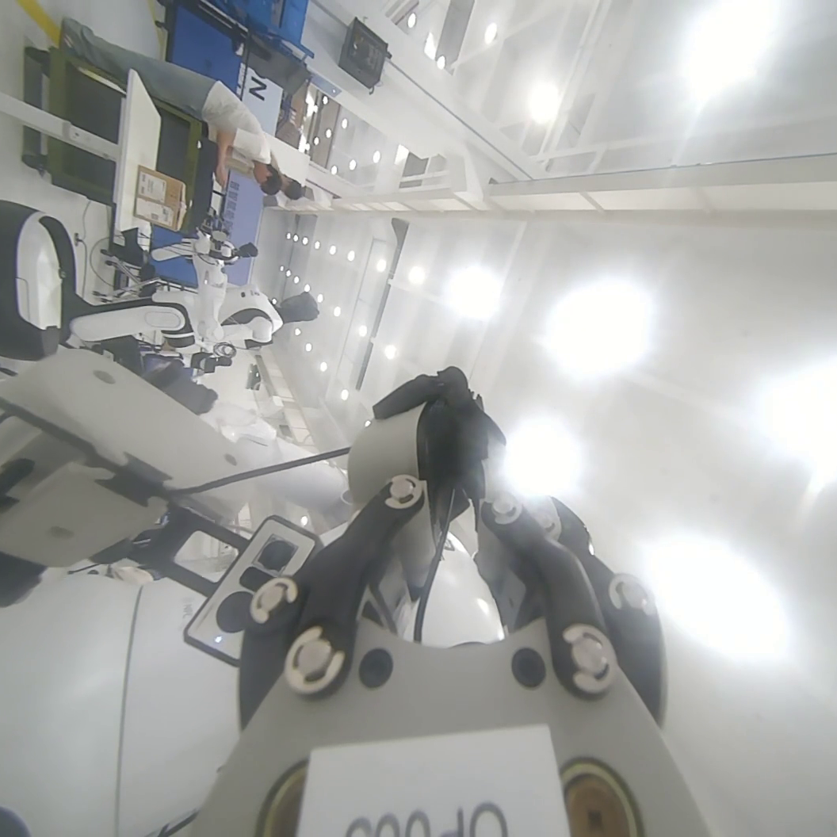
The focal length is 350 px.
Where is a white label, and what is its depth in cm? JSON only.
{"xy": [493, 783], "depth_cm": 5.1}
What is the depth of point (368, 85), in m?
2.329
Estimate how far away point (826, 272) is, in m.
1.824
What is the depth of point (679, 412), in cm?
223.1
